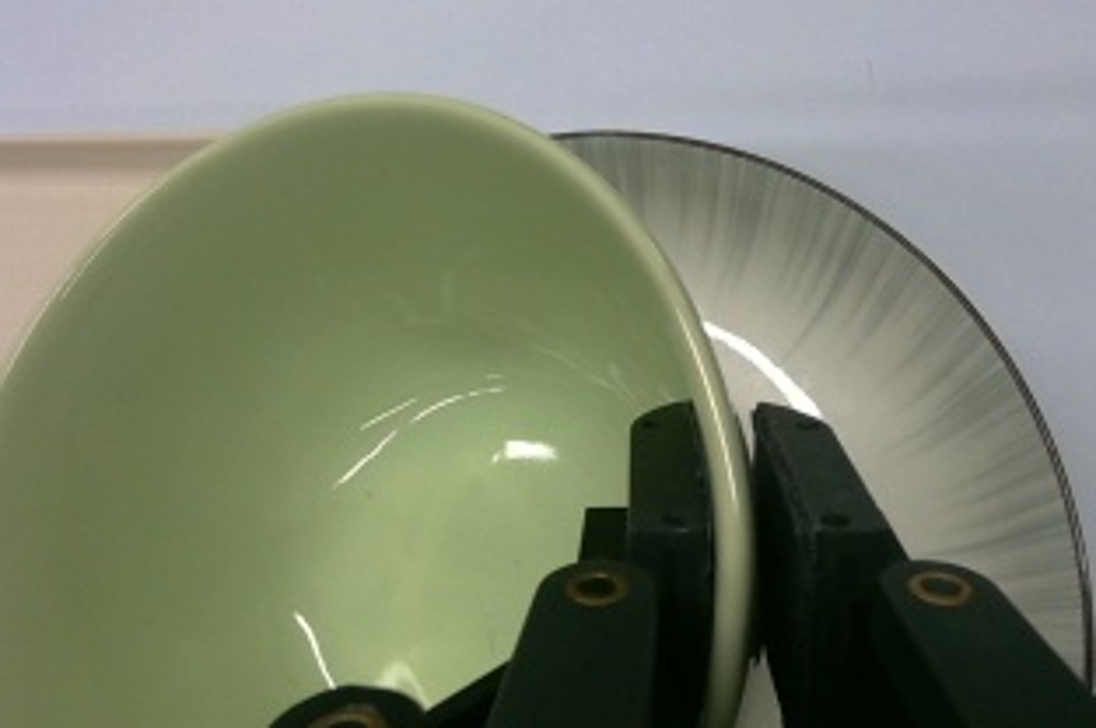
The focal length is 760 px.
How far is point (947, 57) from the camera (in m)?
0.18
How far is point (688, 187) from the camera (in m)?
0.15
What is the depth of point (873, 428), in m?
0.15
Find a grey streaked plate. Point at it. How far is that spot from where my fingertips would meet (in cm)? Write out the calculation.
Where the fingertips would meet: at (720, 463), depth ≈ 11.2 cm
Grey streaked plate: at (849, 334), depth ≈ 14.7 cm
Forward = object depth − fingertip depth = 14.7 − 11.2 = 3.5 cm
Right of the fingertips ≈ 2.8 cm
Down from the fingertips ≈ -2.3 cm
Distance = √(forward² + right² + down²) = √(3.5² + 2.8² + (-2.3)²) = 5.0 cm
